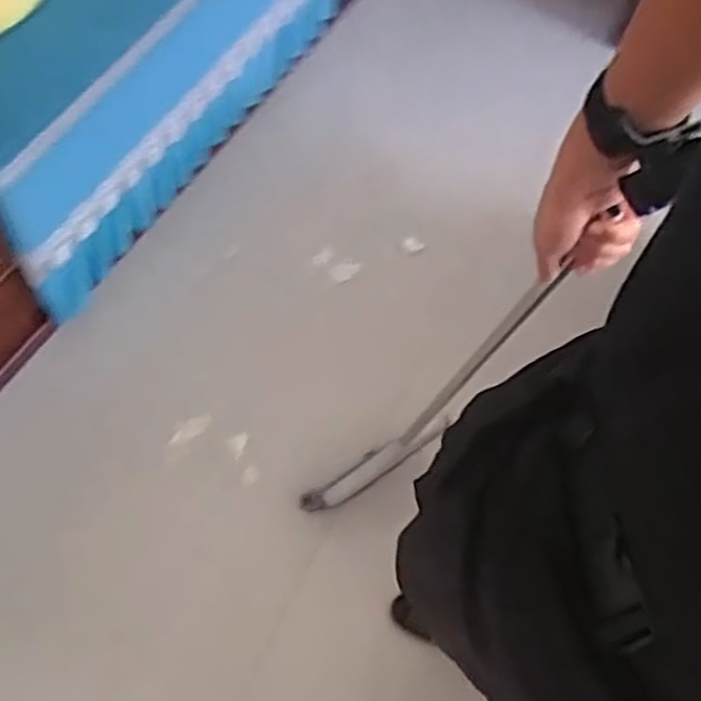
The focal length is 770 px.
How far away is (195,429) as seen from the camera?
1.550 meters

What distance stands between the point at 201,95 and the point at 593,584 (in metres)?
1.584

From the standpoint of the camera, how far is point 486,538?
455 millimetres

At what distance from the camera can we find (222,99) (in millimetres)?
1822

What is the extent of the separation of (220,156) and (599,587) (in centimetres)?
175.2

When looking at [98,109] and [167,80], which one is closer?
[98,109]

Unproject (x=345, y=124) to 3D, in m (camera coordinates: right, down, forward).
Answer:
(-0.028, -0.586, 2.163)

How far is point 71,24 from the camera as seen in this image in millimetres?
1610

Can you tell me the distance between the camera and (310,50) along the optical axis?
85.34 inches

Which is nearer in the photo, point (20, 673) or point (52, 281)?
point (20, 673)

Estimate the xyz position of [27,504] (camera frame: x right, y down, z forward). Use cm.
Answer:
(-68.6, 32.7, 154.8)

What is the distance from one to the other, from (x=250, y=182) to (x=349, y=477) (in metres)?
0.959

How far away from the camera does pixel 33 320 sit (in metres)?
1.546

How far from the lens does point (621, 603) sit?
354 millimetres

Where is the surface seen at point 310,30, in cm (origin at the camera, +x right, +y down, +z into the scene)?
(-11.7, -80.5, 210.6)

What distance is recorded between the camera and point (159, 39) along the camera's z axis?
1.552 meters

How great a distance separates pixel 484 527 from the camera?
0.461m

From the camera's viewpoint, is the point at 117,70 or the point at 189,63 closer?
the point at 117,70

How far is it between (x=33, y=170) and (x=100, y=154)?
0.540 feet

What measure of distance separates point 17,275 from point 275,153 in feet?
2.685

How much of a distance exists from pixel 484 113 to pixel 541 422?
197.8 cm
